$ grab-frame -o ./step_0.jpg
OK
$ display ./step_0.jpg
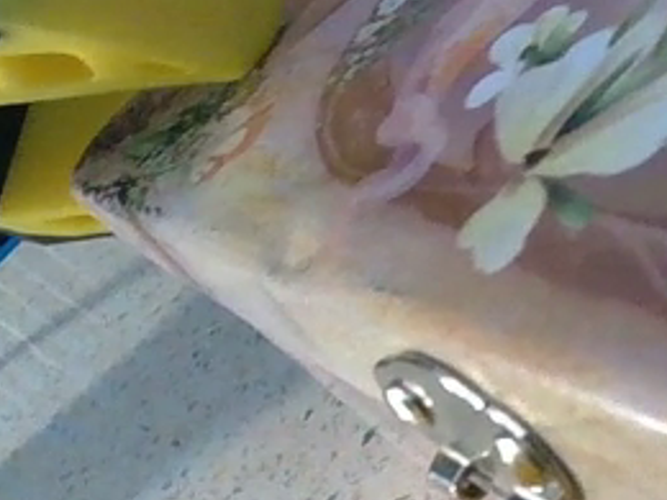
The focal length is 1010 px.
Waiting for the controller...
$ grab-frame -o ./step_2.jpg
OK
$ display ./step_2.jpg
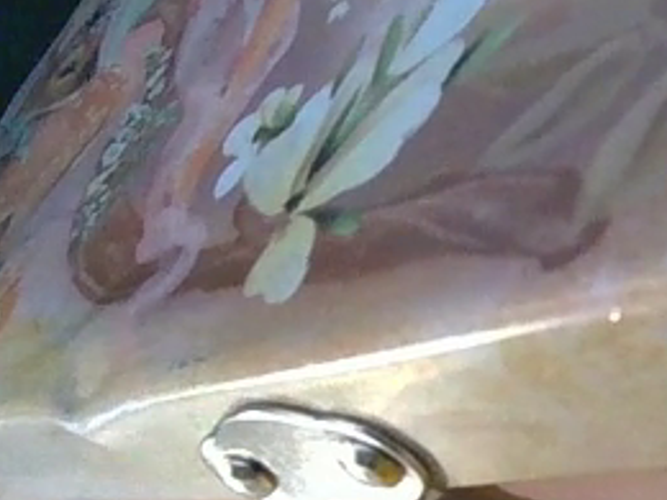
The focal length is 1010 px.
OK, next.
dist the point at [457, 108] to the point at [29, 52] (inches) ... 26.4
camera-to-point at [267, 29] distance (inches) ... 4.3
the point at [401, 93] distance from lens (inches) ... 3.0
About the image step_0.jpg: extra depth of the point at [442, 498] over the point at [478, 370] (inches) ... 4.9
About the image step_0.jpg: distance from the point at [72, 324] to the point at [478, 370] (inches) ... 14.8
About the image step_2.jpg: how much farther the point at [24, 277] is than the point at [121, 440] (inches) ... 1.5
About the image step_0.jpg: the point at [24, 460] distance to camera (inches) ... 14.1
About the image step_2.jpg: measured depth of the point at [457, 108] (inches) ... 2.6
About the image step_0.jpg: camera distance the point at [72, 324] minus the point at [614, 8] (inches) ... 13.6
